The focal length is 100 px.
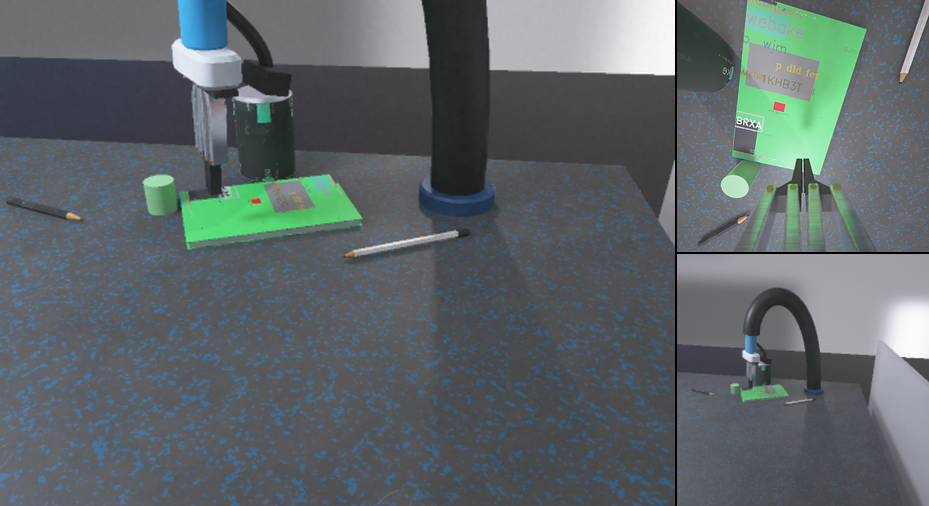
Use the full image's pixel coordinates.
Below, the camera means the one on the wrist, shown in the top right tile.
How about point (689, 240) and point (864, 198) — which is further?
point (689, 240)

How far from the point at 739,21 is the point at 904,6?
19.0 cm

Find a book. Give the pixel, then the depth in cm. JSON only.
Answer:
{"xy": [792, 83], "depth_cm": 12.7}

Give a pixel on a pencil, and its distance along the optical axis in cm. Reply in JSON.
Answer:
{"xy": [914, 40], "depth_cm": 12.0}

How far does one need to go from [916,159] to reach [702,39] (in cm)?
30.0

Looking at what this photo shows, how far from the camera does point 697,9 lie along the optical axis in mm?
118

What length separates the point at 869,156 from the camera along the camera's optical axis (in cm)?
16.1

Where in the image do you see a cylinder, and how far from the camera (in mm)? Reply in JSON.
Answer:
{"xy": [740, 179], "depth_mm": 127}

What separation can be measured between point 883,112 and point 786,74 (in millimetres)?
141

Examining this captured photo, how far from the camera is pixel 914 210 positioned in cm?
18.6

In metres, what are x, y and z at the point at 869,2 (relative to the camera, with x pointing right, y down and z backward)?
(0.075, -0.140, -0.117)

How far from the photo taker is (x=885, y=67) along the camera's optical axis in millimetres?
132

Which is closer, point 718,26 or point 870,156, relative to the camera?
point 718,26

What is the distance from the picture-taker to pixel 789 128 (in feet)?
0.461

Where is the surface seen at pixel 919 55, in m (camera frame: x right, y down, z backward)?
(0.146, -0.088, -0.129)

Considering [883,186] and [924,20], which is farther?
[883,186]

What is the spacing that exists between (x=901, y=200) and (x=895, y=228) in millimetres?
67

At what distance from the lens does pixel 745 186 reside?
129 millimetres

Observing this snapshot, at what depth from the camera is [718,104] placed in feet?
0.465

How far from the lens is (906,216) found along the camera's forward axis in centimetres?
18.9
